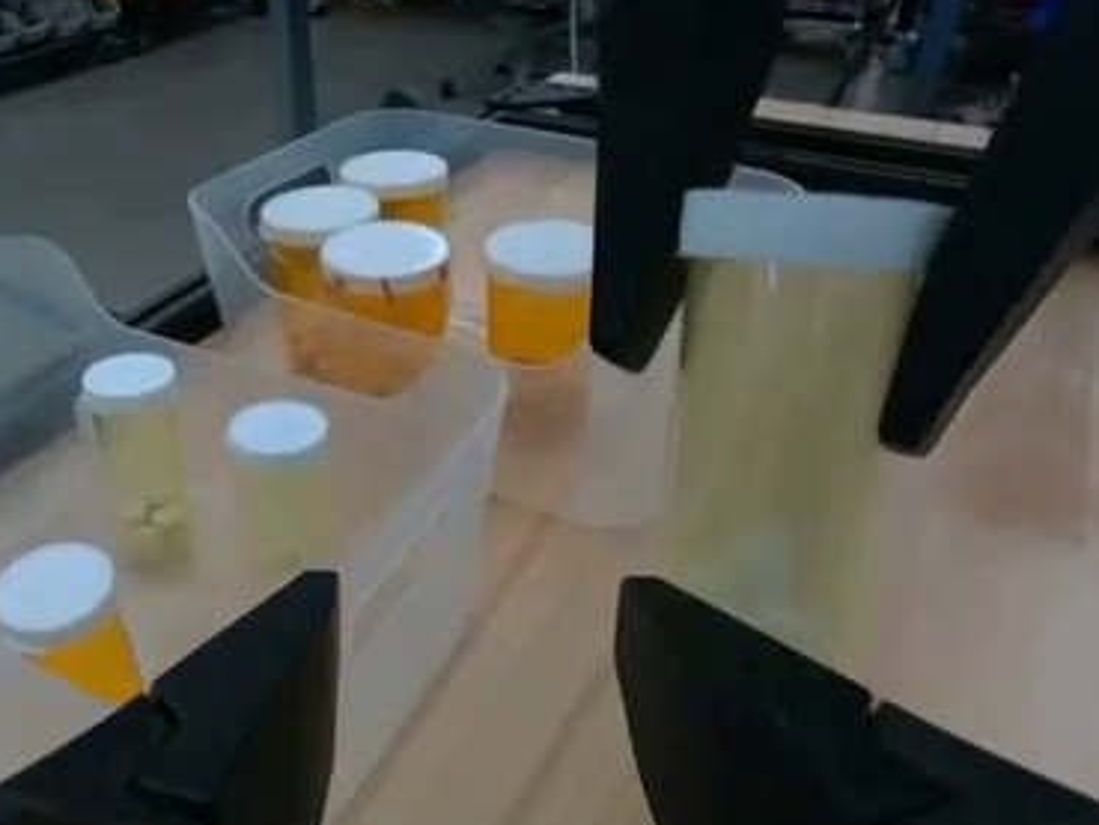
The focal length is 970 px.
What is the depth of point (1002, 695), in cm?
26.3
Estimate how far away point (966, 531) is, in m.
0.318
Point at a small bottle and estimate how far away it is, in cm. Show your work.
Pixel: (126, 388)
Edges: (106, 463), (180, 455)
Size in the image = √((180 - 106)² + (463 - 455)²) = 74 px
Actual size ≈ 2.2 cm
Distance from the camera = focal length · actual size / size in the image = 970 · 2.2 / 74 = 28.8 cm
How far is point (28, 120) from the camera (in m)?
3.359
